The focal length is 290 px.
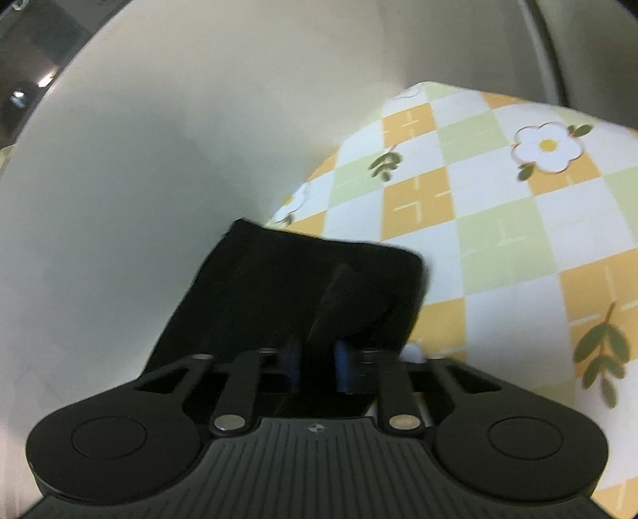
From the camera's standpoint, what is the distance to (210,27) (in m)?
0.172

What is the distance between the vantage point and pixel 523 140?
0.156 m

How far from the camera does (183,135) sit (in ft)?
0.701

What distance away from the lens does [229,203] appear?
10.45 inches

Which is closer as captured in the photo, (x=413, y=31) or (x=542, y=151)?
(x=542, y=151)

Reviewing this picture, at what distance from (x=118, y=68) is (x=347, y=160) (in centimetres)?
22.3

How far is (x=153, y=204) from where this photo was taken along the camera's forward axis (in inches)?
9.03

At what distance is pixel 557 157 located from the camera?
0.434 feet

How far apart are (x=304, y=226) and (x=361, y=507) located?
22.4 cm

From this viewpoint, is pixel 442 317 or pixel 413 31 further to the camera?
pixel 413 31

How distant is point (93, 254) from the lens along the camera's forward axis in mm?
217

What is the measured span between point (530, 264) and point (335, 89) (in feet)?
0.771

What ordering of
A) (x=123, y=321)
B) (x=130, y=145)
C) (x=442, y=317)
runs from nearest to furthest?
(x=442, y=317) < (x=130, y=145) < (x=123, y=321)

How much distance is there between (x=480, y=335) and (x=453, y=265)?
0.142ft

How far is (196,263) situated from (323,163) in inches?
6.35

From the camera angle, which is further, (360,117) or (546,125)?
(360,117)

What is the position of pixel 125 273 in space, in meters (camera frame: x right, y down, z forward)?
(-0.184, 0.007, 0.242)

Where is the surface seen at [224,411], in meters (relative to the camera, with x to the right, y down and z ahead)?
(-0.021, 0.034, 0.061)

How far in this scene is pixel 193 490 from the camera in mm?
36

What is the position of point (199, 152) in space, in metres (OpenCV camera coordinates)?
(-0.101, -0.098, 0.228)

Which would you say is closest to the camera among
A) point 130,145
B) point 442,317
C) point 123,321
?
point 442,317

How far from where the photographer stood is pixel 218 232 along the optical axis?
0.898 feet

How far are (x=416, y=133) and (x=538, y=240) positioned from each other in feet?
0.485
